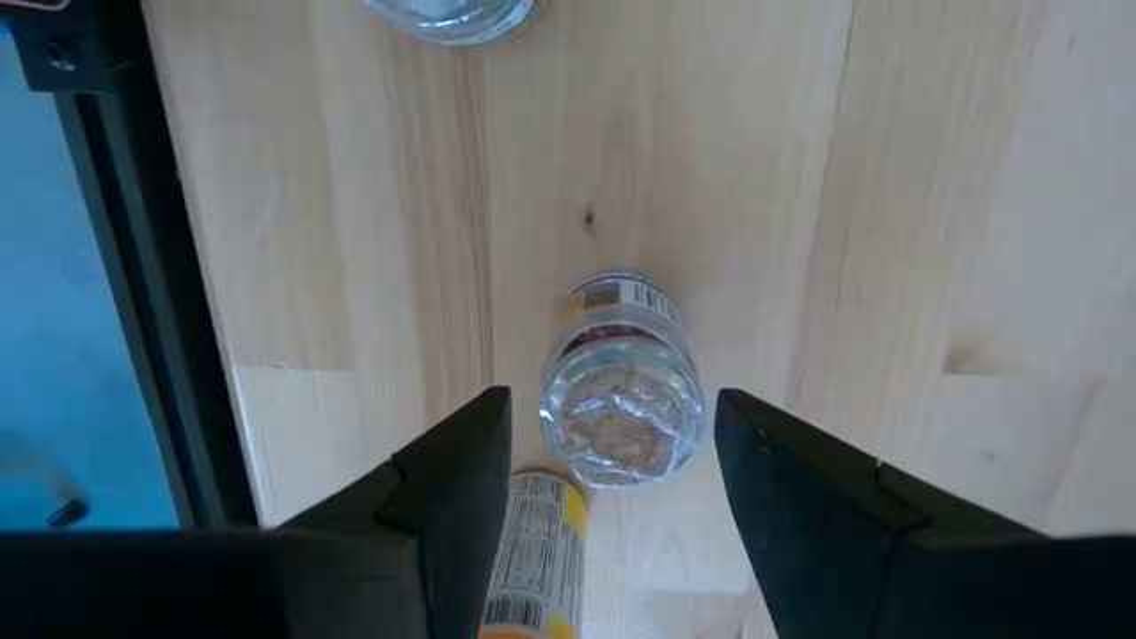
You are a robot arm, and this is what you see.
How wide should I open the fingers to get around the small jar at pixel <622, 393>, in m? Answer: About 0.035 m.
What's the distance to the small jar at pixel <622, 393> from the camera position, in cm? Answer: About 12.5 cm.
